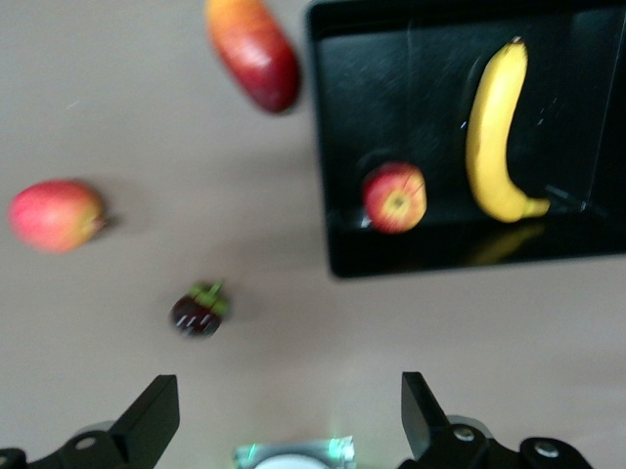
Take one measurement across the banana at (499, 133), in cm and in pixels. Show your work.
Real span: about 17.3 cm
Endpoints: (489, 62), (513, 221)
Span in pixels = sqrt((513 - 489)^2 + (221 - 62)^2) = 161 px
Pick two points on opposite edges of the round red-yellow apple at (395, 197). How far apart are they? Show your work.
Real span: about 6.3 cm
Endpoints: (363, 197), (425, 197)
Span in pixels = 425 - 363 = 62 px
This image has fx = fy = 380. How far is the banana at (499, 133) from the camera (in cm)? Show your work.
Depth = focal length * real span / span in pixels = 380 * 17.3 / 161 = 40.8 cm
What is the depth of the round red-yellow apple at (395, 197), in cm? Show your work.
Depth = focal length * real span / span in pixels = 380 * 6.3 / 62 = 38.6 cm
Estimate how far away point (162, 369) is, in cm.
55.2
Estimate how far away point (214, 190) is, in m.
0.438
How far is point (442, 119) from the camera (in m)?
0.407
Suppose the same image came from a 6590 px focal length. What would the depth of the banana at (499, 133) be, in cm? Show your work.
Depth = focal length * real span / span in pixels = 6590 * 17.3 / 161 = 708.1 cm
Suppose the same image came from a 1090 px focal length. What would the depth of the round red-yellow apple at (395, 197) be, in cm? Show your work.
Depth = focal length * real span / span in pixels = 1090 * 6.3 / 62 = 110.8 cm
